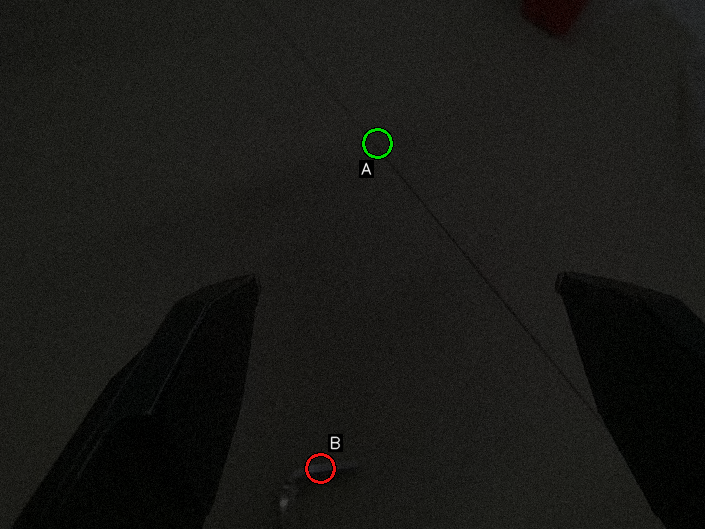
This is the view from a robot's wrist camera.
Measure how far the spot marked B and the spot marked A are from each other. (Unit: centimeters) 17.9
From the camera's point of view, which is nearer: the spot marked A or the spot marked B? spot marked B
